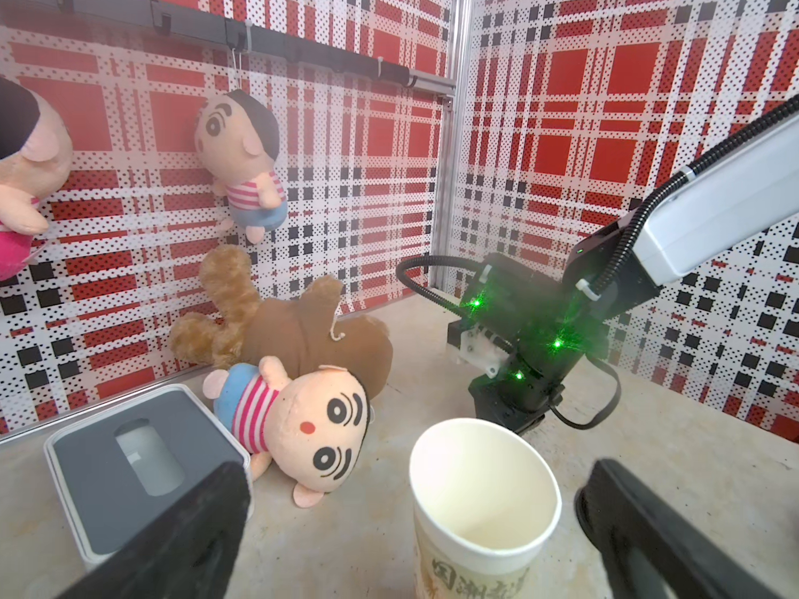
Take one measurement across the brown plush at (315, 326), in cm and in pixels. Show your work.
Actual span ~ 23.8 cm
Edge pixels: (215, 304), (390, 343)
Apparent span = sqrt((390 - 215)**2 + (343 - 304)**2) = 179 px
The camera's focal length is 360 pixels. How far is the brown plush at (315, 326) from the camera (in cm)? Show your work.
Depth = focal length * actual span / apparent span = 360 * 23.8 / 179 = 47.9 cm
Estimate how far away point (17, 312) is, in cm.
44.0
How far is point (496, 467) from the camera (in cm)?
24.7
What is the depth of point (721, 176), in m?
0.262
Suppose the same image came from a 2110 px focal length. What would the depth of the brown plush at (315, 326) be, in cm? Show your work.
Depth = focal length * actual span / apparent span = 2110 * 23.8 / 179 = 280.5 cm
